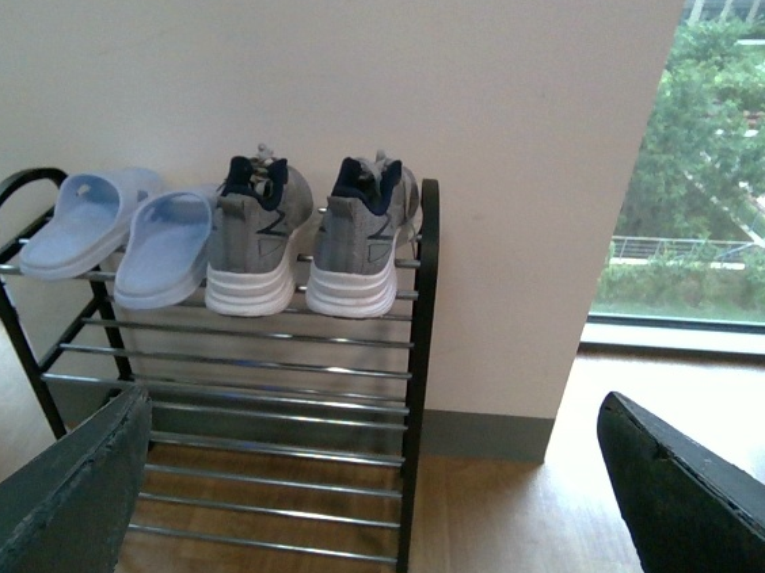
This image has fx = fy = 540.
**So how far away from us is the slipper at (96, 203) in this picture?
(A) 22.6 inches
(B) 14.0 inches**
(A)

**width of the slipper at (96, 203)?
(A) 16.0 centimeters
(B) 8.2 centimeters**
(B)

